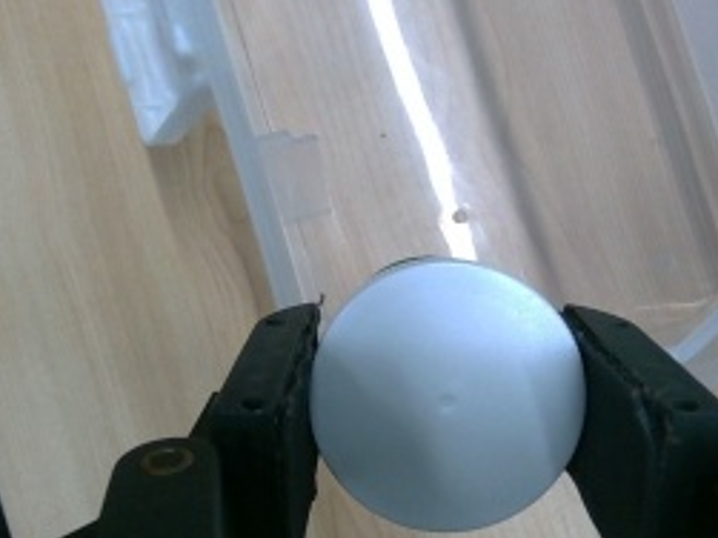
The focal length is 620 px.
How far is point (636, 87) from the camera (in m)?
0.275
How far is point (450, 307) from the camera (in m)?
0.087
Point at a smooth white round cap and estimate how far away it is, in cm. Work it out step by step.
Position in the image: (447, 379)
Opposite edges: (449, 261), (449, 530)
Apparent size = 530 − 261 = 269 px
True size ≈ 3.9 cm
Depth = focal length × true size ÷ apparent size = 620 × 3.9 ÷ 269 = 9.0 cm
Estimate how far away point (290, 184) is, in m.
0.267
